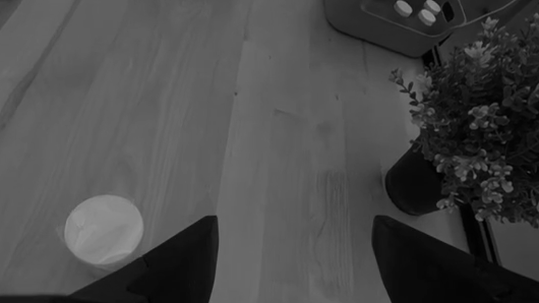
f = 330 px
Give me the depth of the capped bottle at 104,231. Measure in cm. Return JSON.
{"value_cm": 20.1}
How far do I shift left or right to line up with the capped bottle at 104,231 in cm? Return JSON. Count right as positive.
{"right_cm": -10.8}
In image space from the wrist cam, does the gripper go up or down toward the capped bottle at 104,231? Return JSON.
{"value": "down"}
